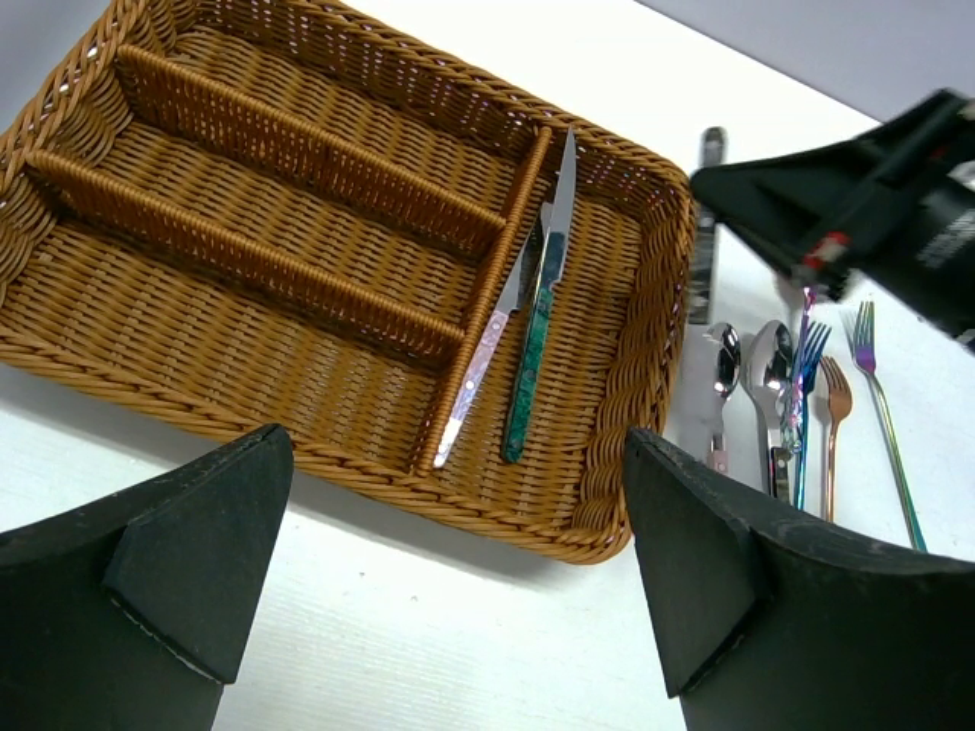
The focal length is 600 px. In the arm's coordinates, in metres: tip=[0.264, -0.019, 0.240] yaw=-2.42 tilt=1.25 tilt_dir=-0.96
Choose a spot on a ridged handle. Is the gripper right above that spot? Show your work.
Ridged handle: at (523, 396)
Spot straight below the gripper: (354, 526)
Offset right in the image ≈ 0.099 m
Offset up in the image ≈ 0.082 m
Image right, in the arm's axes = (cos(yaw), sin(yaw)) = (cos(-2.42), sin(-2.42)) = (-0.751, -0.661)
Image up, in the arm's axes = (-sin(yaw), cos(yaw)) = (0.661, -0.751)
Move = offset right · image right + offset up · image up = 0.099 · (-0.751, -0.661) + 0.082 · (0.661, -0.751) = (-0.020, -0.127) m
New position = tip + move = (0.264, -0.019) + (-0.020, -0.127) = (0.244, -0.146) m
Distance to move = √((-0.020)² + (-0.127)²) = 0.129 m
Lined up (within 0.02 m)? 0.129 ≥ 0.02, so no
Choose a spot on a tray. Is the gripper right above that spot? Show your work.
Tray: at (268, 204)
Spot straight below the gripper: (354, 526)
Offset right in the image ≈ -0.073 m
Offset up in the image ≈ 0.204 m
Image right, in the arm's axes = (cos(yaw), sin(yaw)) = (cos(-2.42), sin(-2.42)) = (-0.751, -0.661)
Image up, in the arm's axes = (-sin(yaw), cos(yaw)) = (0.661, -0.751)
Move = offset right · image right + offset up · image up = -0.073 · (-0.751, -0.661) + 0.204 · (0.661, -0.751) = (0.190, -0.105) m
New position = tip + move = (0.264, -0.019) + (0.190, -0.105) = (0.454, -0.124) m
Distance to move = √(0.190² + (-0.105)²) = 0.217 m
Lined up (within 0.02 m)? 0.217 ≥ 0.02, so no
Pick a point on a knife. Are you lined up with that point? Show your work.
Knife: at (556, 232)
Spot straight below the gripper: (354, 526)
Offset right in the image ≈ 0.117 m
Offset up in the image ≈ 0.193 m
Image right, in the arm's axes = (cos(yaw), sin(yaw)) = (cos(-2.42), sin(-2.42)) = (-0.751, -0.661)
Image up, in the arm's axes = (-sin(yaw), cos(yaw)) = (0.661, -0.751)
Move = offset right · image right + offset up · image up = 0.117 · (-0.751, -0.661) + 0.193 · (0.661, -0.751) = (0.040, -0.222) m
New position = tip + move = (0.264, -0.019) + (0.040, -0.222) = (0.304, -0.241) m
Distance to move = √(0.040² + (-0.222)²) = 0.226 m
Lined up (within 0.02 m)? 0.226 ≥ 0.02, so no
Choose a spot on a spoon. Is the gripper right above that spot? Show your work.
Spoon: at (767, 381)
Spot straight below the gripper: (354, 526)
Offset right in the image ≈ 0.300 m
Offset up in the image ≈ 0.114 m
Image right, in the arm's axes = (cos(yaw), sin(yaw)) = (cos(-2.42), sin(-2.42)) = (-0.751, -0.661)
Image up, in the arm's axes = (-sin(yaw), cos(yaw)) = (0.661, -0.751)
Move = offset right · image right + offset up · image up = 0.300 · (-0.751, -0.661) + 0.114 · (0.661, -0.751) = (-0.150, -0.284) m
New position = tip + move = (0.264, -0.019) + (-0.150, -0.284) = (0.114, -0.303) m
Distance to move = √((-0.150)² + (-0.284)²) = 0.321 m
Lined up (within 0.02 m)? 0.321 ≥ 0.02, so no
